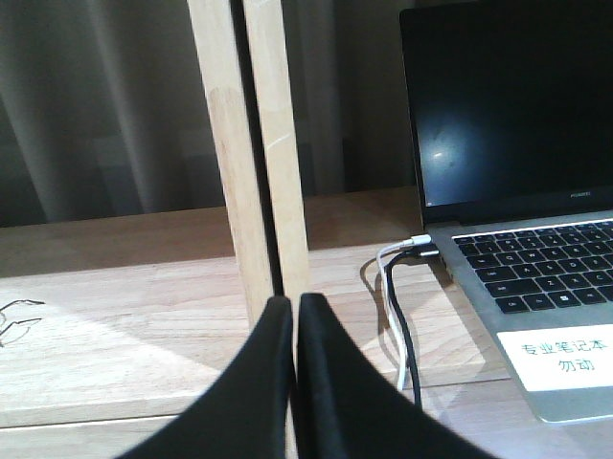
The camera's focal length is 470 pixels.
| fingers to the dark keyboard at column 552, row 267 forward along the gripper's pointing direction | 24 cm |
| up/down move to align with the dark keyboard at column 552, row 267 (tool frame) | 11 cm down |
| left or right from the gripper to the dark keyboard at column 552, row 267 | Right |
